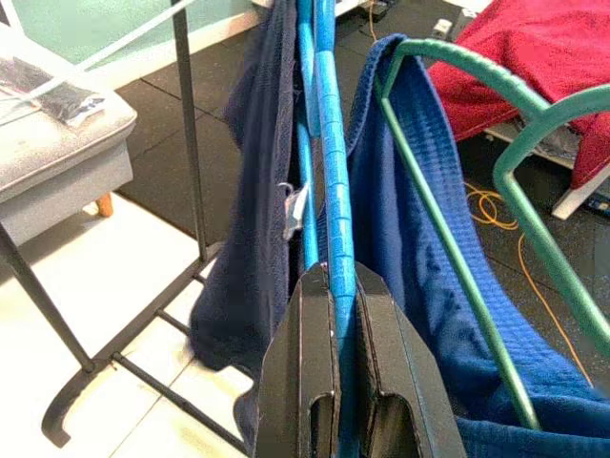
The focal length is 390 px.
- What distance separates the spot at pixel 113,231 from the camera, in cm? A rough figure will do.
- about 103 centimetres
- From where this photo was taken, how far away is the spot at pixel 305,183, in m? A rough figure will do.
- about 0.15 metres
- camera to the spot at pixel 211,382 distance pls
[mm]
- about 828 millimetres
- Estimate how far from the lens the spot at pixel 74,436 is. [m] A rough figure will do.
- about 0.73 metres
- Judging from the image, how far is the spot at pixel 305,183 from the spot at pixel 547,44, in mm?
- about 1174 millimetres
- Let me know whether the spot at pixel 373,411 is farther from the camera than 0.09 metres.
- nope
